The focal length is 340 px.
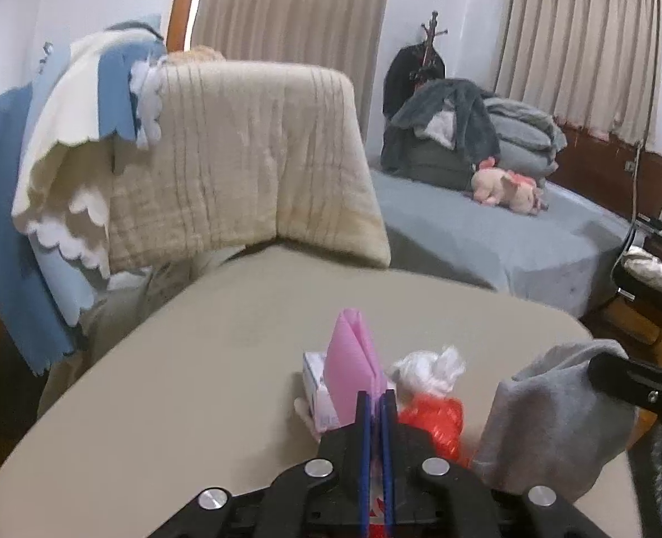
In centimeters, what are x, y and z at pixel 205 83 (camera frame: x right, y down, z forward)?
(-16.5, -23.8, 37.0)

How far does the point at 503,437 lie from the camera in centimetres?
15.1

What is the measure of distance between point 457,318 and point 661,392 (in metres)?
0.342

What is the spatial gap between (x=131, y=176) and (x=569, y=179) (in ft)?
8.887

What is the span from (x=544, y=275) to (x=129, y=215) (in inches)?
37.42

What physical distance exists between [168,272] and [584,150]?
2.774 m

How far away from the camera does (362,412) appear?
105 millimetres

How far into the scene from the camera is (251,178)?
466 millimetres

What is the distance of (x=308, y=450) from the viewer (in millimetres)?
246

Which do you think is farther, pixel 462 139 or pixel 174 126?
pixel 462 139

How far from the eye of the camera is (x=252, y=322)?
15.40 inches

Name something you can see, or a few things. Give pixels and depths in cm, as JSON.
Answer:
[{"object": "beige quilt", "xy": [241, 167], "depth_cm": 45.0}, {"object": "table", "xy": [179, 379], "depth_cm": 30.1}, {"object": "grey cloth", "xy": [553, 423], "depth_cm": 12.7}, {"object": "crumpled white wad", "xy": [428, 370], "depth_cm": 29.2}]

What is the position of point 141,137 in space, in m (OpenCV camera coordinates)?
(-0.234, -0.166, 0.352)

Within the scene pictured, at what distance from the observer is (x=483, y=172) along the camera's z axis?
123.2cm

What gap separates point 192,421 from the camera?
26.0 centimetres

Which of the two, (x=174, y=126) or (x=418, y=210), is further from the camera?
(x=418, y=210)

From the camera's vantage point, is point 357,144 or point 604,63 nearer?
point 357,144

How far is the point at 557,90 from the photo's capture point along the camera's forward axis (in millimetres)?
1982
